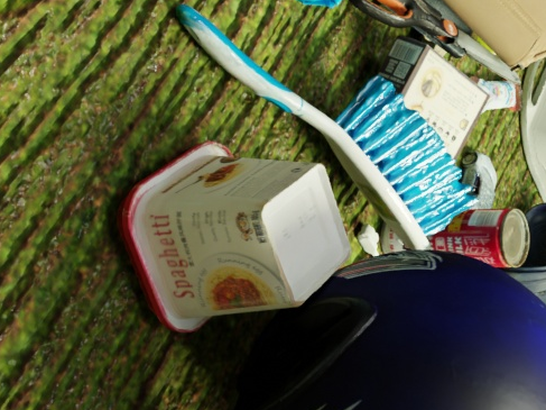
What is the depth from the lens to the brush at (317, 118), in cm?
84.6
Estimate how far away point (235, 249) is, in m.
0.664
